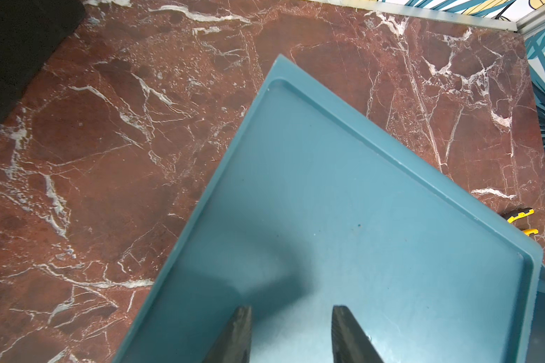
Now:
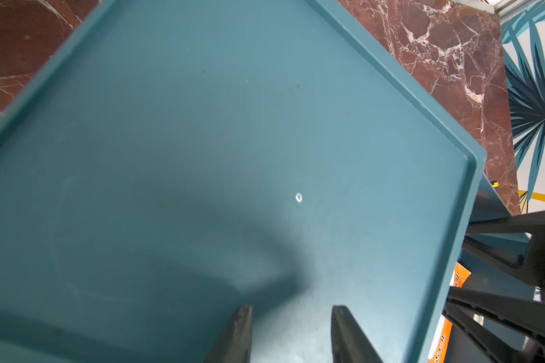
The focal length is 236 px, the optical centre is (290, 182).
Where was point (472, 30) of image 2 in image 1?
[495, 53]
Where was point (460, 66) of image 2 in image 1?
[485, 92]
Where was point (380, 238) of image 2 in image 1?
[443, 361]
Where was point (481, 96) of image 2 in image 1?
[509, 119]
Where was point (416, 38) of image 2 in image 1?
[438, 70]
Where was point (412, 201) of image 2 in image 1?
[471, 315]
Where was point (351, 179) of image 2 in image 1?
[412, 304]
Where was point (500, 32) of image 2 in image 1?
[524, 48]
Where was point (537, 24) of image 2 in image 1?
out of view
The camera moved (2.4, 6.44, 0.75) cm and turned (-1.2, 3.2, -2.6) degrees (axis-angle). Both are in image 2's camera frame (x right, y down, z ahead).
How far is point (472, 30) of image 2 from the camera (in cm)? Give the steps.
In image 1: (495, 53)
Lens distortion: small, but non-square pixels can throw off triangulation
Depth by eye ~ 54.7 cm
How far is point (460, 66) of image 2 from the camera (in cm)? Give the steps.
In image 1: (485, 92)
Lens distortion: small, but non-square pixels can throw off triangulation
Depth by eye ~ 51.7 cm
